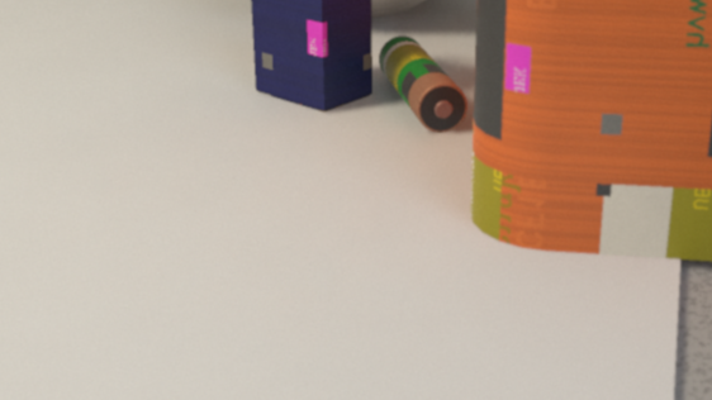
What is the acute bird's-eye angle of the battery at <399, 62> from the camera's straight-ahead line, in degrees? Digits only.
11
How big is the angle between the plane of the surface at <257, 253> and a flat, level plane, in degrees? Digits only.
0
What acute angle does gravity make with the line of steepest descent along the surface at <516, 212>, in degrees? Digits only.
0
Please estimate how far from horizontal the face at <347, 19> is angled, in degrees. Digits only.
90
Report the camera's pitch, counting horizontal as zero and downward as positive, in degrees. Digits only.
24
